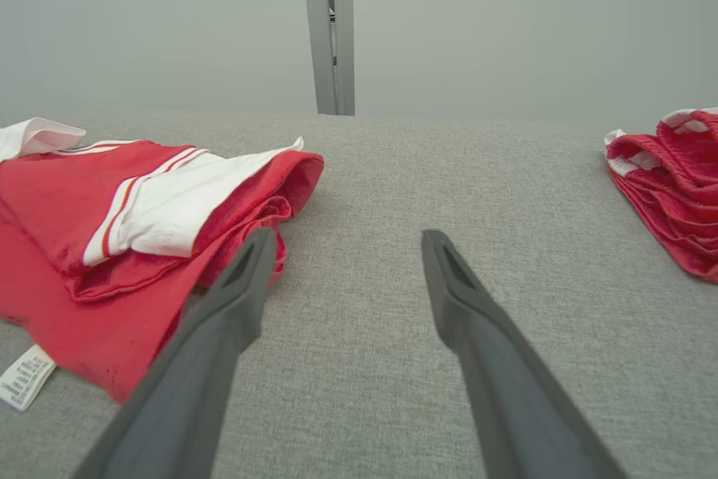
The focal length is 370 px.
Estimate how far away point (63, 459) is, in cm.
15.0
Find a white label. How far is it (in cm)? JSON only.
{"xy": [22, 377], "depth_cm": 17.5}
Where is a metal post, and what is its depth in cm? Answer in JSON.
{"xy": [328, 24], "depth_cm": 63.6}
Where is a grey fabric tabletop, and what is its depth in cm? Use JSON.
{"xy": [381, 187], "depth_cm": 28.0}
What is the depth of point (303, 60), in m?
0.679
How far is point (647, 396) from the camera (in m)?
0.154
